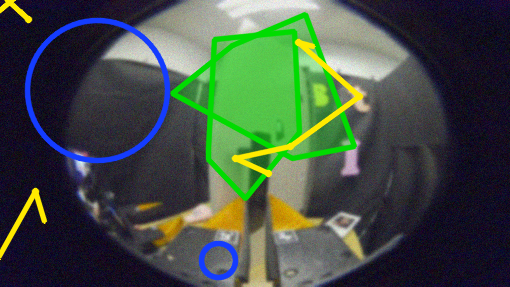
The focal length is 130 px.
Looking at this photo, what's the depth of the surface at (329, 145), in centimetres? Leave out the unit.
71.4
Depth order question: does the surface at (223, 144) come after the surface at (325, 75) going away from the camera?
No
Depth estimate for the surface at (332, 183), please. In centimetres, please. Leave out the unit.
67.9
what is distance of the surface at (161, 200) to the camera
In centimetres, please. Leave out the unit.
67.0
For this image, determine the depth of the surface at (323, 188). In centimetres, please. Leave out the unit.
70.0
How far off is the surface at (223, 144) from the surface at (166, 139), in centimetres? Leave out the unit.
91.7
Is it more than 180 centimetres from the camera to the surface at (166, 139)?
No
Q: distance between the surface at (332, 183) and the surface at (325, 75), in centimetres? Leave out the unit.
89.9
